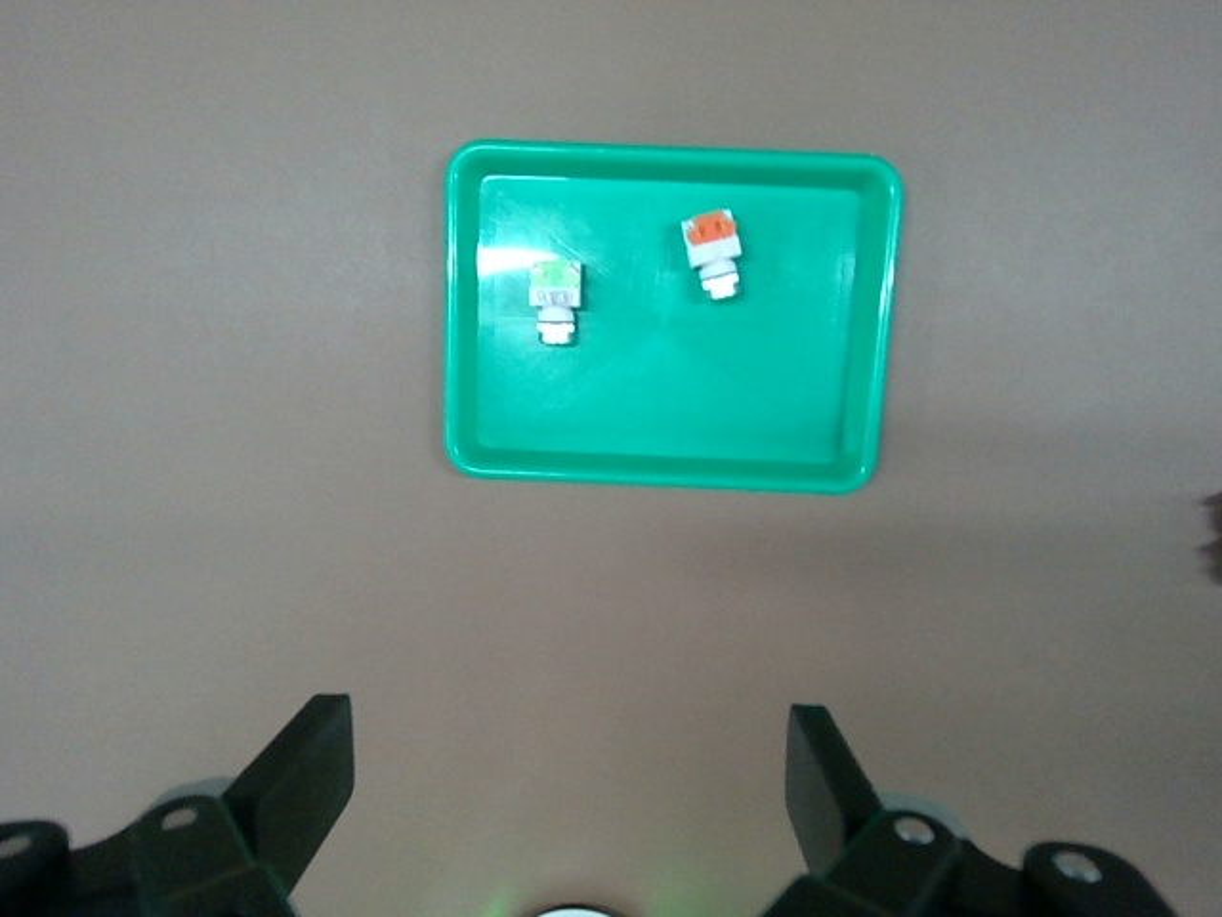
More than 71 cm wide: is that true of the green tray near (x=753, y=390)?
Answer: No
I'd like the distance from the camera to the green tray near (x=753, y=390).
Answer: 59.2 cm
